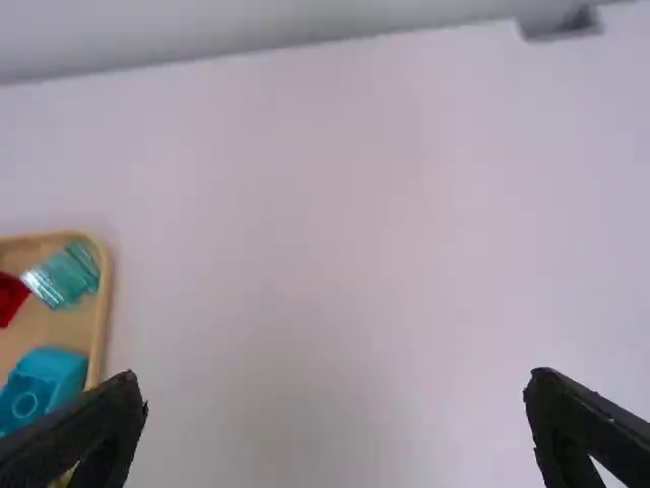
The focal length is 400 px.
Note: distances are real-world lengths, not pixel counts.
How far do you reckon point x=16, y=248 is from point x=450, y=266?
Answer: ~292 mm
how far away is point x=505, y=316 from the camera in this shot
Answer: ~242 mm
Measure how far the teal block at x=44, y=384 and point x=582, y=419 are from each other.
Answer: ~255 mm
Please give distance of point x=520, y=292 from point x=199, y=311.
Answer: ~203 mm
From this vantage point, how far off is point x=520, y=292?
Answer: ~247 mm
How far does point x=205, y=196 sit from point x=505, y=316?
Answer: ~217 mm
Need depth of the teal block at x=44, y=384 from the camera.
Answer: ~217 mm
